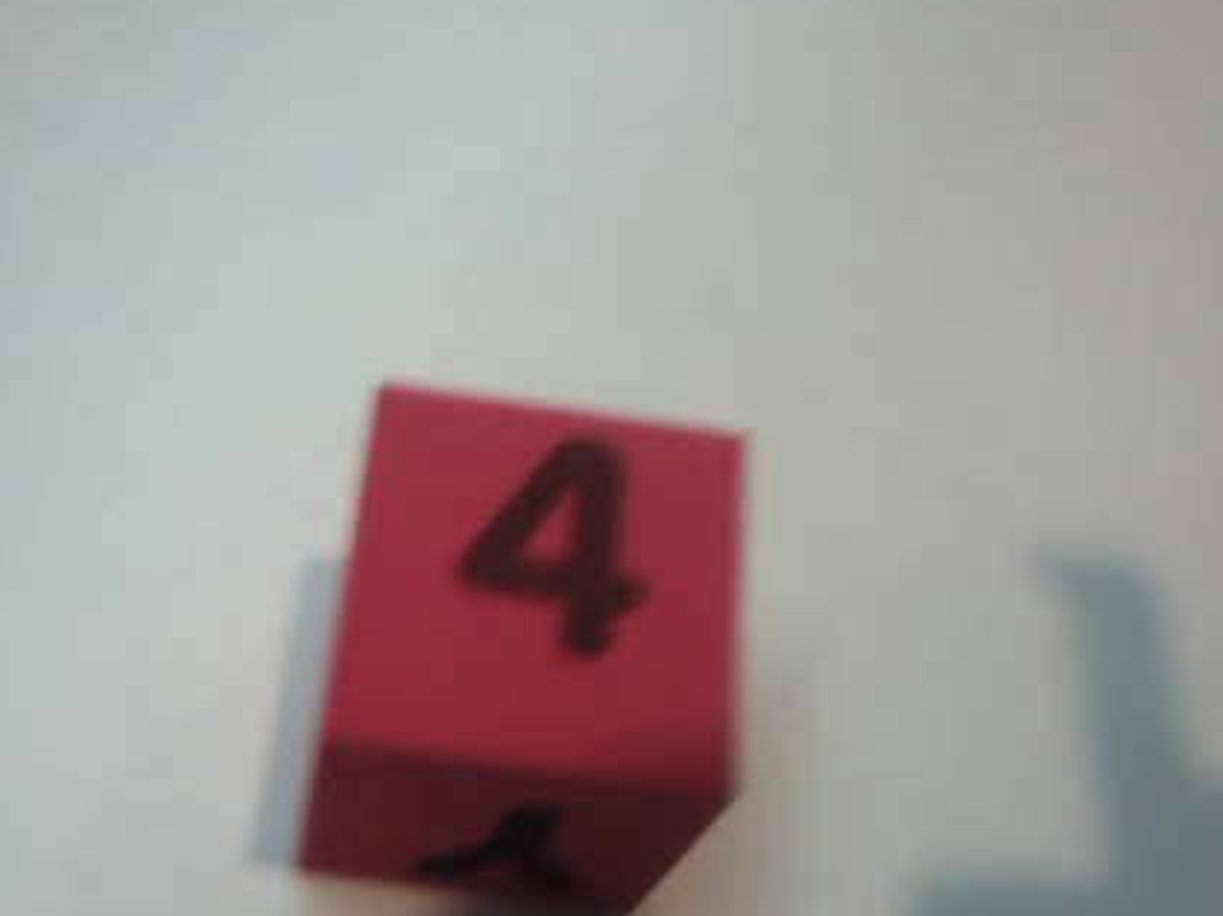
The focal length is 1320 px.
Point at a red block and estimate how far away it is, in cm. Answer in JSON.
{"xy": [533, 689], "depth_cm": 15.7}
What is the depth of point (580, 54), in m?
0.282
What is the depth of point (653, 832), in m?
0.166
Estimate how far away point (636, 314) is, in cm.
25.1
